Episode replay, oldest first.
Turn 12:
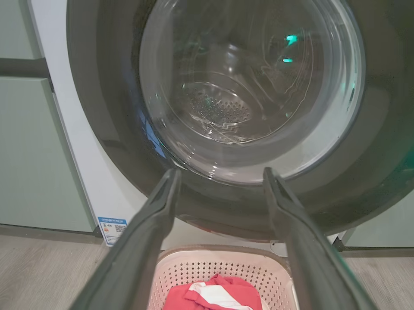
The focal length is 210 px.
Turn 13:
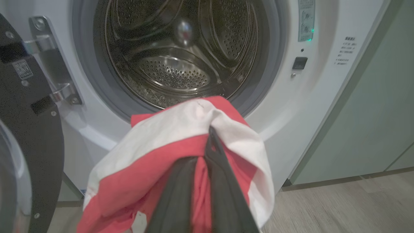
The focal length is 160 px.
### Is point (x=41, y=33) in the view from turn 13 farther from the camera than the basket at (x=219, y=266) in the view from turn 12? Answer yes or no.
no

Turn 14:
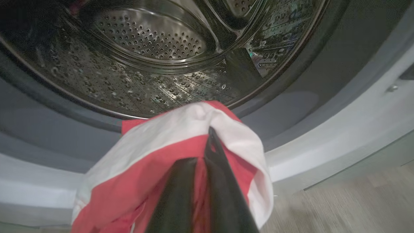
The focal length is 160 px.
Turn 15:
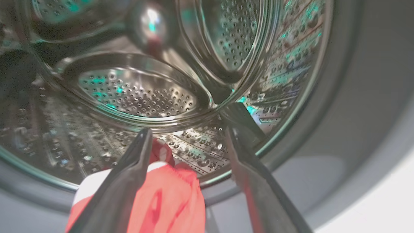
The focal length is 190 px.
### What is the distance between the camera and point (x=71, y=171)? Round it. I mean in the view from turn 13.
38 centimeters

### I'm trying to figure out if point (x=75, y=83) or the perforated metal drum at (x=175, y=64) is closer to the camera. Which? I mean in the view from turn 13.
point (x=75, y=83)

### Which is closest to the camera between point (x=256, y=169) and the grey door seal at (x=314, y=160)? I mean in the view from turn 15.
point (x=256, y=169)

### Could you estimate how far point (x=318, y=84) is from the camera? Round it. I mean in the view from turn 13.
29 centimeters

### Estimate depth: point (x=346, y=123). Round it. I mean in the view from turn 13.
38 centimeters

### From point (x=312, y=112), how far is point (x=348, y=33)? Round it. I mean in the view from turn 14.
7 centimeters

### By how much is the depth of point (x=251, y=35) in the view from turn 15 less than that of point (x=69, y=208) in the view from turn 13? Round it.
10 centimeters

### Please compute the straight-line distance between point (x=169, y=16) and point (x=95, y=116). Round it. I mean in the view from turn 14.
34 centimeters

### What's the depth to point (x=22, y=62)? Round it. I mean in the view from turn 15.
28 centimeters

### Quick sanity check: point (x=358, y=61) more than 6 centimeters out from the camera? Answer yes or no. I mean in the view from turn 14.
yes

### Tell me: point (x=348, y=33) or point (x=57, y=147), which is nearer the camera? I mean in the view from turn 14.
point (x=348, y=33)

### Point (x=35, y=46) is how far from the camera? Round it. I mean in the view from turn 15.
32 centimeters

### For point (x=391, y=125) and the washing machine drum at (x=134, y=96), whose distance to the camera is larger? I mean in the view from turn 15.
the washing machine drum at (x=134, y=96)

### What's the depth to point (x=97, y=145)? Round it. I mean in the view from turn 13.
33 centimeters

